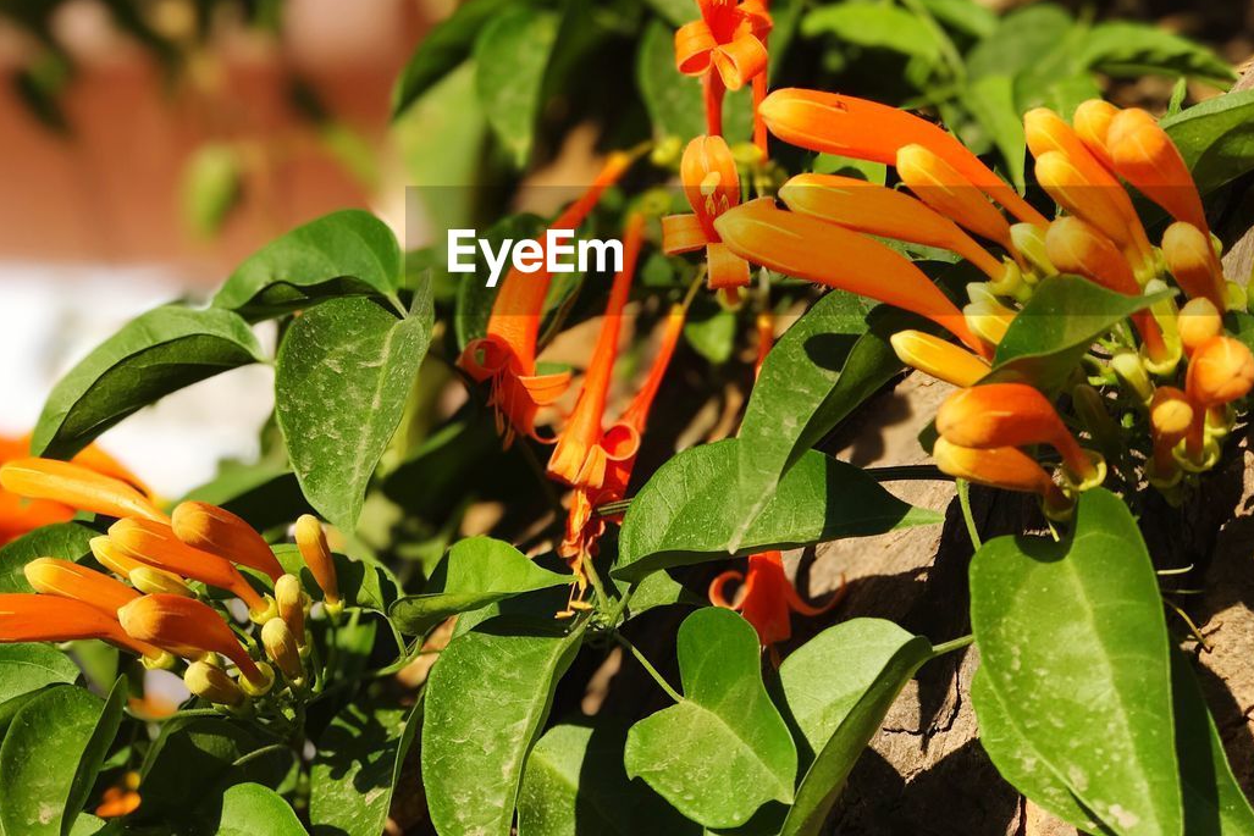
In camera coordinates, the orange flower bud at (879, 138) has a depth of 35.0 cm.
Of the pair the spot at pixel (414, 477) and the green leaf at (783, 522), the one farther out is the spot at pixel (414, 477).
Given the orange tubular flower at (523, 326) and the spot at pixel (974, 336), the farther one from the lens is the orange tubular flower at (523, 326).
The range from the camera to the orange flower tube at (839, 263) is 33.5 cm.
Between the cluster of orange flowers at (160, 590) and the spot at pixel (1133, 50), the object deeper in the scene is the spot at pixel (1133, 50).
